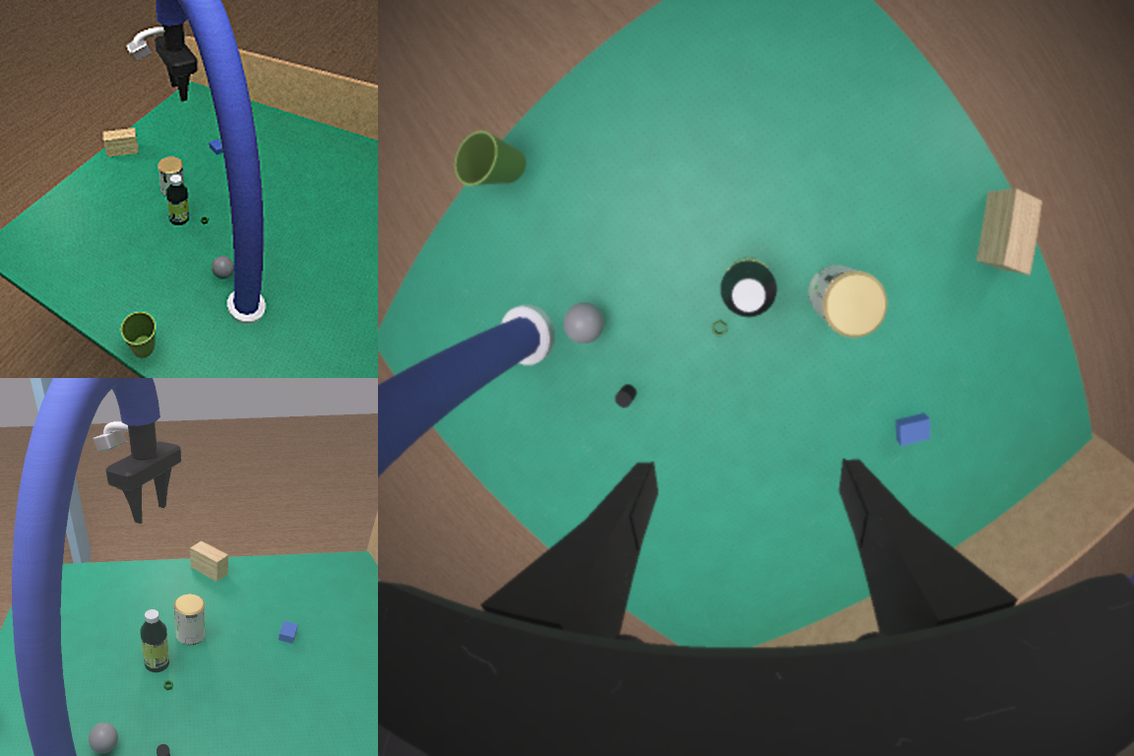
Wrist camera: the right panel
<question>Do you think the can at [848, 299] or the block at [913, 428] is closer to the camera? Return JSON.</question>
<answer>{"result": "can"}</answer>
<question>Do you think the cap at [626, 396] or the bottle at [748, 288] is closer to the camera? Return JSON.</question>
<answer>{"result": "bottle"}</answer>
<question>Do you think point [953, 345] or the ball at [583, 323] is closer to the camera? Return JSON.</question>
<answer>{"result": "ball at [583, 323]"}</answer>
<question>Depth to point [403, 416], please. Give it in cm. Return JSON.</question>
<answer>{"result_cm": 21.6}</answer>
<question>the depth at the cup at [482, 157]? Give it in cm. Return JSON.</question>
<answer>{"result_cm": 38.6}</answer>
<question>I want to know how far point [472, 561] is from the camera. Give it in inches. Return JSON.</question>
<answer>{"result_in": 75.9}</answer>
